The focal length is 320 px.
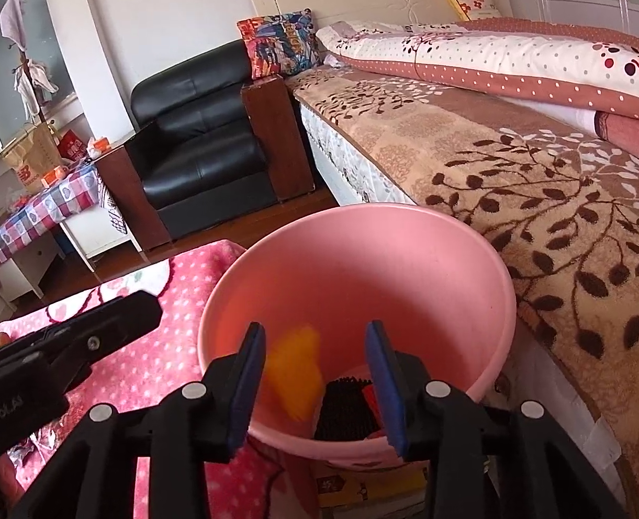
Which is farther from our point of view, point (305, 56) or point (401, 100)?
point (305, 56)

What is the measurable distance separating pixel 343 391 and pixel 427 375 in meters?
0.278

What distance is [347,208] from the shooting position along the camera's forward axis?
0.296 metres

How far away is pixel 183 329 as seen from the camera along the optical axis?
10.48 inches

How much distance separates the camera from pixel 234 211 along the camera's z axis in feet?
4.573

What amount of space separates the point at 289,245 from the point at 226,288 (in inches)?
2.84

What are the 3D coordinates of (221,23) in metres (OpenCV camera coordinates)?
(-0.565, -1.353, 1.430)

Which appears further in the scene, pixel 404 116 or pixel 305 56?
pixel 305 56

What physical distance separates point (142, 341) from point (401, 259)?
0.266m

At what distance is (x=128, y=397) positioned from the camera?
225 mm

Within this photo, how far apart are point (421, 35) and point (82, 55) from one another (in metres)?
1.877

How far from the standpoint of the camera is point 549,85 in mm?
328

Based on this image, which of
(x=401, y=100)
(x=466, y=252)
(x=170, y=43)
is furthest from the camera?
(x=170, y=43)

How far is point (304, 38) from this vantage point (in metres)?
1.392

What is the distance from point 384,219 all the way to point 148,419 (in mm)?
255

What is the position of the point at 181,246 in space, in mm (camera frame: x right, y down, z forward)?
(-634, -59, 1393)

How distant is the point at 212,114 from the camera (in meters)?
1.485

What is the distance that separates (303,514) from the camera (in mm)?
230

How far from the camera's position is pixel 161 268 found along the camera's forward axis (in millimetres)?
343

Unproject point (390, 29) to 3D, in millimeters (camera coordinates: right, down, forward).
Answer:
(325, -1044, 1171)

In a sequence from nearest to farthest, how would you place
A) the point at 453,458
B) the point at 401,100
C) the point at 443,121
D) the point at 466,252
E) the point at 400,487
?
1. the point at 453,458
2. the point at 466,252
3. the point at 400,487
4. the point at 443,121
5. the point at 401,100

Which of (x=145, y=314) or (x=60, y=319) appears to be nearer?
(x=145, y=314)

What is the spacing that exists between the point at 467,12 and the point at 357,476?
2242 mm
